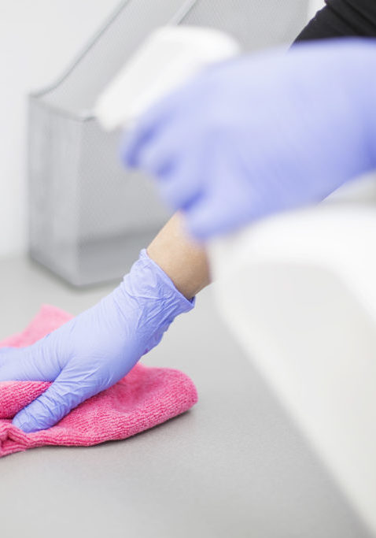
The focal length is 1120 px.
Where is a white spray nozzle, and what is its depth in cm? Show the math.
Pixel: (160, 70)
Opposite edges: (96, 114), (219, 31)
Size in the image = √((219 − 96)² + (114 − 31)²) = 148 px
Physical size ≈ 8.5 cm
Depth = focal length × physical size / size in the image = 1120 × 8.5 / 148 = 64.3 cm
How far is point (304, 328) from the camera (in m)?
0.616
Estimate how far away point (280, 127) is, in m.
0.603
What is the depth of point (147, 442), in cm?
92.0
